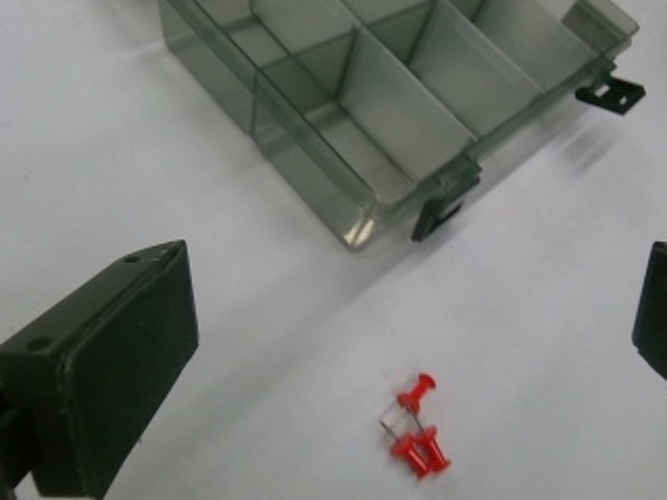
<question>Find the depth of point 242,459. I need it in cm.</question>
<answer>13.9</answer>
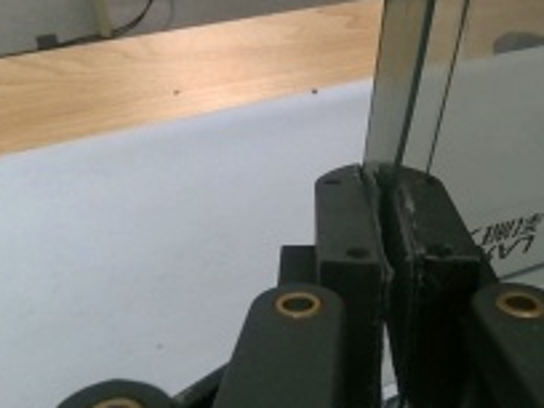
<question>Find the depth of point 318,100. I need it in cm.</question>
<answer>27.0</answer>
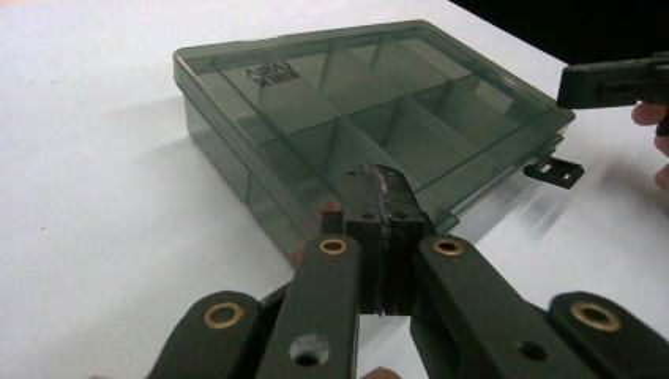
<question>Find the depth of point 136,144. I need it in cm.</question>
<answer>18.0</answer>
